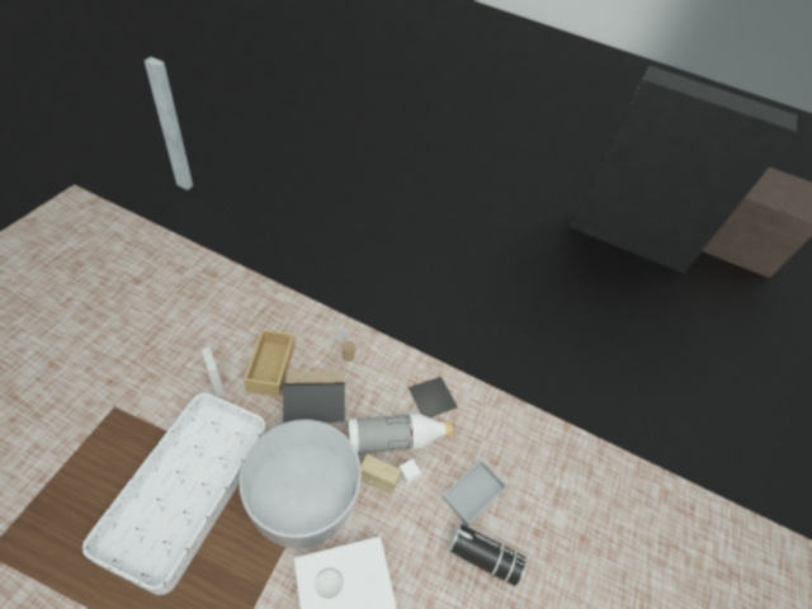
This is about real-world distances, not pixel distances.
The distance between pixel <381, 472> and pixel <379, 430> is 8.0 centimeters.
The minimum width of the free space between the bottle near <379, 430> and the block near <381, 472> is 1.6 centimeters.
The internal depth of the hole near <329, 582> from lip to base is 2.5 centimeters.
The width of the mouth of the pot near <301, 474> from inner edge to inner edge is 19.7 centimeters.
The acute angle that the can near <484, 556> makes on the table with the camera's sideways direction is 25 deg.
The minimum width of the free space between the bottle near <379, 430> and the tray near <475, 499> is 7.2 centimeters.
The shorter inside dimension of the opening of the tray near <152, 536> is 14.7 centimeters.
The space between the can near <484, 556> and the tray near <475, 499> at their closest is 1.0 centimeters.
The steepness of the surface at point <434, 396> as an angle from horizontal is 0 deg.
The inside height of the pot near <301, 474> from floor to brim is 9.0 centimeters.
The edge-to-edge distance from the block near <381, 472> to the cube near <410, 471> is 1.0 centimeters.
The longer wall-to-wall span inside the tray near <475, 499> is 10.4 centimeters.
